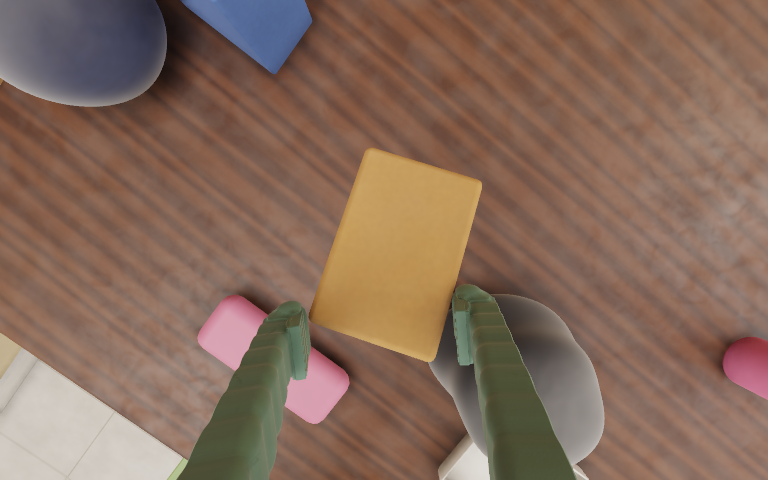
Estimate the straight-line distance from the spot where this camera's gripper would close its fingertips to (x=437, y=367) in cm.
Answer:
23.6

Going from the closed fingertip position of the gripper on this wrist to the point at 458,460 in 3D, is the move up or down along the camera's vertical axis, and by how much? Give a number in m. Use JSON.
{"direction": "down", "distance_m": 0.265}

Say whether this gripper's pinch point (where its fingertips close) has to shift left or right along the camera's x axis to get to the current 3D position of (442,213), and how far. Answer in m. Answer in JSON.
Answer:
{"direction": "right", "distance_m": 0.042}

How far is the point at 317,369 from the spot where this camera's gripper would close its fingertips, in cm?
28.4

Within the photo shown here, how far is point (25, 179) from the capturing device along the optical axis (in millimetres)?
479

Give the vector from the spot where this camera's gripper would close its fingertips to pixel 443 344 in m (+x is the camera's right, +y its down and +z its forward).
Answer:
(0.076, 0.074, 0.191)

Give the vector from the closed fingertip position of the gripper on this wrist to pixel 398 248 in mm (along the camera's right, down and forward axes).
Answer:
(12, -51, -1)

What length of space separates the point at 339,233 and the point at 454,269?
0.081 m

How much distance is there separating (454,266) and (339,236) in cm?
8.0

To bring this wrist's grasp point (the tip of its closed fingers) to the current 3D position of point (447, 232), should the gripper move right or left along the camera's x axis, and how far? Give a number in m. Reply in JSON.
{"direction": "right", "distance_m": 0.045}

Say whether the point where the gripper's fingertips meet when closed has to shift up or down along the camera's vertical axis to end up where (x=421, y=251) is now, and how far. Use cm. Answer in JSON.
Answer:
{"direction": "up", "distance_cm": 4.9}

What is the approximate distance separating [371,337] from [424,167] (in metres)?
0.121

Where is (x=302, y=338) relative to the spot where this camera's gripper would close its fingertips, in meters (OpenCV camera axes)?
(-0.044, 0.000, -0.036)

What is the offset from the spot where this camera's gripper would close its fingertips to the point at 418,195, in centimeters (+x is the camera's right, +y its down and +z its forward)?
(2.6, -8.7, 0.6)

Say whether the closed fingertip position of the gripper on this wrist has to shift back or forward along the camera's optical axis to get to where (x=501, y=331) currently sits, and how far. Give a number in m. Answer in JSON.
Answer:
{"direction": "back", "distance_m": 0.069}

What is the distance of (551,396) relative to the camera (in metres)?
0.377

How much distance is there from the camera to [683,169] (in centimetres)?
47.5

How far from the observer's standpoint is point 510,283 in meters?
0.492

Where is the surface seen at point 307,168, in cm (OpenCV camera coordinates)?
(-10.8, -10.1, 47.6)

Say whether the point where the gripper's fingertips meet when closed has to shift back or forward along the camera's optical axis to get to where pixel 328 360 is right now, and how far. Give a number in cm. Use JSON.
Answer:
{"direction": "forward", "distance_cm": 25.7}
